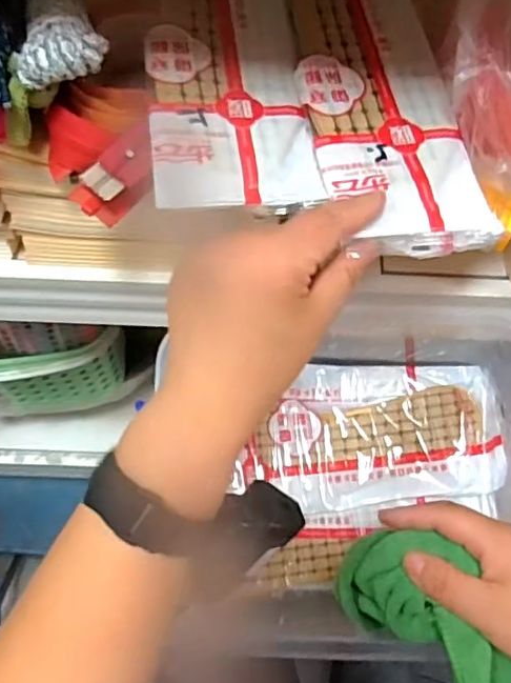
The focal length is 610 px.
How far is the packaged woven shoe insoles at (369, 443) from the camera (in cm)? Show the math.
Opposite edges: (236, 464), (502, 423)
Real size ~ 24.3 cm
Size in the image = sqrt((502 - 236)**2 + (464 - 423)**2) = 269 px
Distance from the camera = focal length * real size / size in the image = 610 * 24.3 / 269 = 55.1 cm
